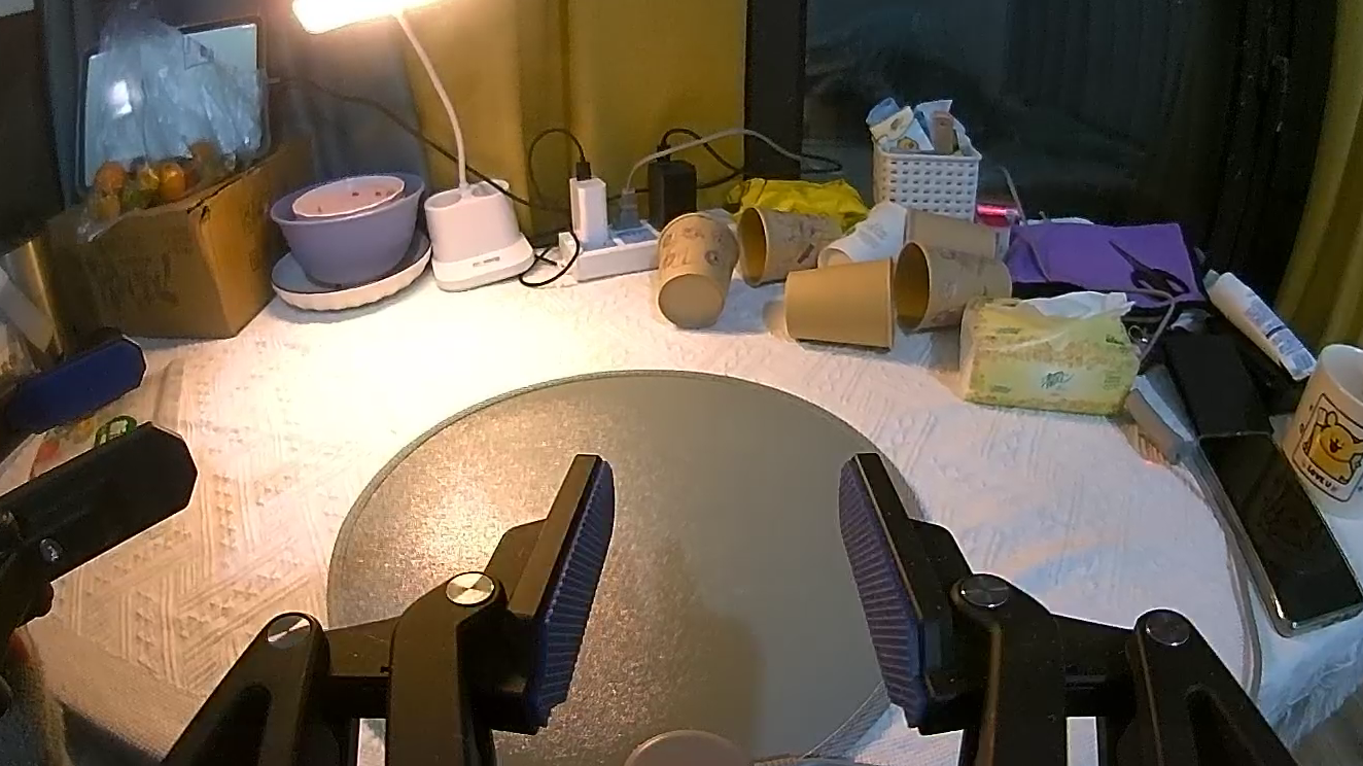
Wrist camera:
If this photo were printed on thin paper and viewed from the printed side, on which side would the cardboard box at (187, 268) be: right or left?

left

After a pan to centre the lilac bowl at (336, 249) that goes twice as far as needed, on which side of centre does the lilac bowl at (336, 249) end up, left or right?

right

